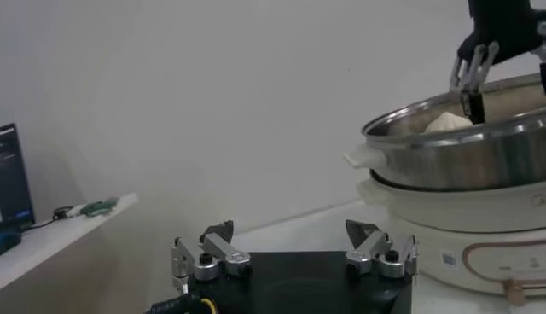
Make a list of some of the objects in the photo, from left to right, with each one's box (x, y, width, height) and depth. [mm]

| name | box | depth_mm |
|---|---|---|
| black computer monitor | [0, 124, 35, 107] | 670 |
| white electric steamer pot | [345, 74, 201, 221] | 314 |

